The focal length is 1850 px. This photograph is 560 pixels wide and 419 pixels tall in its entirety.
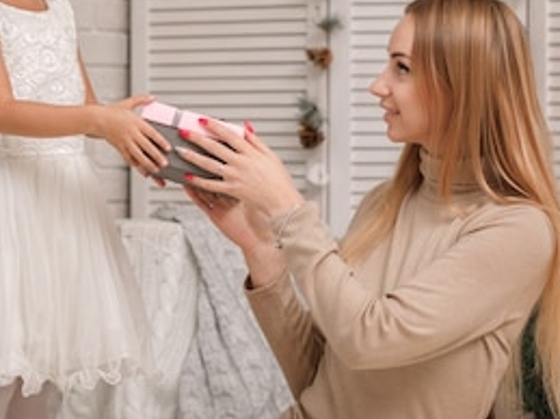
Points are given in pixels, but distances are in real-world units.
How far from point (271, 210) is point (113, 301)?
1.94 feet

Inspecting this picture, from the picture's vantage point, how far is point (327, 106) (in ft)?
15.7

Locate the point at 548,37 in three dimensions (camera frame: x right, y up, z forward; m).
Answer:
(0.66, 0.43, 4.65)

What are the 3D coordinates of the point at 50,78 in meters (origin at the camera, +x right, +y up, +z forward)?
(-0.42, 0.24, 3.35)

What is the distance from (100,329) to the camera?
10.8 feet

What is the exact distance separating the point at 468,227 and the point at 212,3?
2.14 metres

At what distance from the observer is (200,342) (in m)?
4.12

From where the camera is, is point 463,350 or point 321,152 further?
point 321,152

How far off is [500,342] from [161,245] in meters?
1.42

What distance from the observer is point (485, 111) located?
292cm

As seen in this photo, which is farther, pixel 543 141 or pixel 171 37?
pixel 171 37

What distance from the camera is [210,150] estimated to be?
2.87m

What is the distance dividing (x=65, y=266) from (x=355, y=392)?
0.65 meters

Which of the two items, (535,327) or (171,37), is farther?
(171,37)

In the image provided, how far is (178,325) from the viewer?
4138 mm

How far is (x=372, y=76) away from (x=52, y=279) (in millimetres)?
1687

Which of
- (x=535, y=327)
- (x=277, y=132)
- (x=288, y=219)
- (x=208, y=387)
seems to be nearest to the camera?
(x=288, y=219)

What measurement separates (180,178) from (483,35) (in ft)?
1.71

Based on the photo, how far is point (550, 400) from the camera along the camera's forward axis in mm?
3458

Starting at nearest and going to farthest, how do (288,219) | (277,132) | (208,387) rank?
(288,219) < (208,387) < (277,132)

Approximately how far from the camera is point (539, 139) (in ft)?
9.74

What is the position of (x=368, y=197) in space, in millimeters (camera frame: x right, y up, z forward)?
(150, 20, 3170)

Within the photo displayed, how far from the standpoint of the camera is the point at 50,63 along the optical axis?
3346 mm
